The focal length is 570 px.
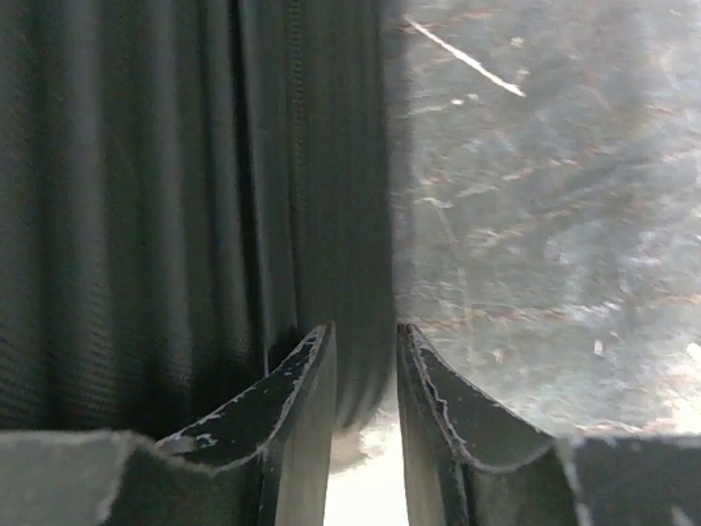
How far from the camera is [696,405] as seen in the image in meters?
0.202

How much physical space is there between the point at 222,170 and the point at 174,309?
0.148 feet

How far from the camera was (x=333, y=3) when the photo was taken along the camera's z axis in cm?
23.1

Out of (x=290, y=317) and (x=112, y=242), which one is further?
(x=290, y=317)

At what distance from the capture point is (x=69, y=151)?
13.3 cm

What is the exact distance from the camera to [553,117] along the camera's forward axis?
0.762 feet

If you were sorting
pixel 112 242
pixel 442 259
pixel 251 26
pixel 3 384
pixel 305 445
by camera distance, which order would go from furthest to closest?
pixel 442 259, pixel 251 26, pixel 112 242, pixel 3 384, pixel 305 445

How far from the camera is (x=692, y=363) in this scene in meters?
0.204

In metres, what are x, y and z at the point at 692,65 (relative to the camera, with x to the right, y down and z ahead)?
(0.129, -0.075, 0.210)

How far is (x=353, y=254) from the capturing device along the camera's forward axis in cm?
23.0

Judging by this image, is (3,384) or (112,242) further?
(112,242)

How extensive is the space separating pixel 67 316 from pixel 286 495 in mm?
84

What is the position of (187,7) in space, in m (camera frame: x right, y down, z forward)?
(-0.047, -0.074, 0.166)

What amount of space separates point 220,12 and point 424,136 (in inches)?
4.40

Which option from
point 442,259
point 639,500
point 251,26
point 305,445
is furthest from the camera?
point 442,259

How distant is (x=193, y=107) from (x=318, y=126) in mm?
61

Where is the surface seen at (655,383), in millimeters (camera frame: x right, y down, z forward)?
(115, 45, 209)

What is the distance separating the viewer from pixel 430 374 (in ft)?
0.343

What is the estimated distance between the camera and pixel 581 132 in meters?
0.227

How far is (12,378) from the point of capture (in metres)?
0.120

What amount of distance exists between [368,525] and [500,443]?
209mm

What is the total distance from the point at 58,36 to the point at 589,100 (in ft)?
0.620

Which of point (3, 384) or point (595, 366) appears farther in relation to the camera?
point (595, 366)
